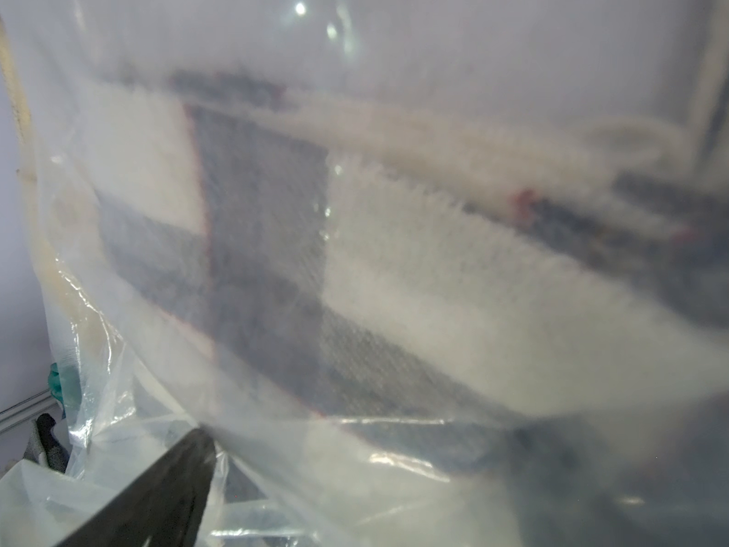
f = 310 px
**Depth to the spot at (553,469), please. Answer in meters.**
About 0.079 m.

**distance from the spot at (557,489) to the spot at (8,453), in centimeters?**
Approximately 103.2 cm.

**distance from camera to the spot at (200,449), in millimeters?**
About 88 mm.

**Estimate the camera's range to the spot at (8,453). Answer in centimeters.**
I'd estimate 63.6 cm.

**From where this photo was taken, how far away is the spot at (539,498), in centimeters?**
Roughly 8.3 cm from the viewpoint.

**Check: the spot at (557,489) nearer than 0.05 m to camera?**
nope

